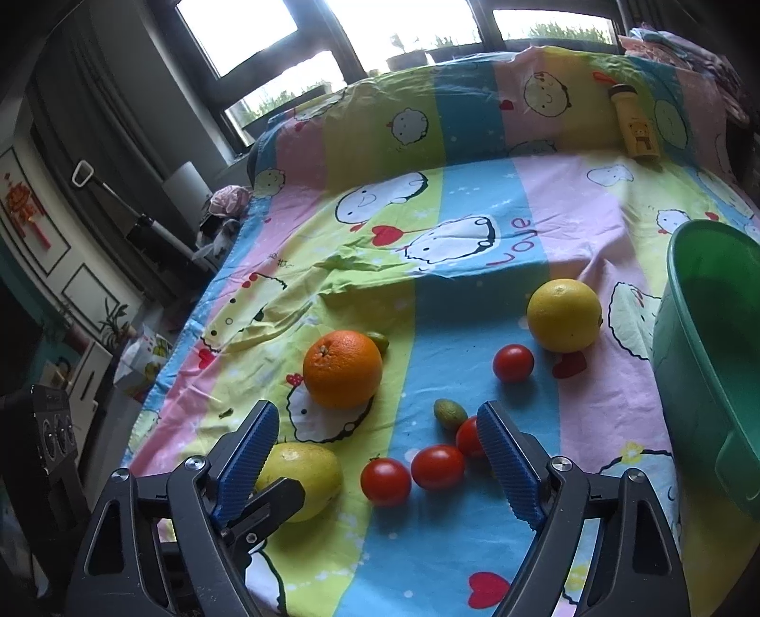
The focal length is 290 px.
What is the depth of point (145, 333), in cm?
82.4
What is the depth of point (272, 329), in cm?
32.7
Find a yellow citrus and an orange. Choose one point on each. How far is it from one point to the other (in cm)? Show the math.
Yellow citrus: pixel (565, 315), depth ≈ 16.3 cm
Orange: pixel (342, 369), depth ≈ 20.4 cm
Difference in the image plane ≈ 15.1 cm
Depth difference = 20.4 - 16.3 = 4.1 cm
Total distance = √(difference in the image plane² + depth difference²) = √(15.1² + 4.1²) = 15.6 cm
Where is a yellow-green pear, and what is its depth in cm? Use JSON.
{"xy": [304, 474], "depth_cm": 16.3}
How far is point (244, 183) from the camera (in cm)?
111.6
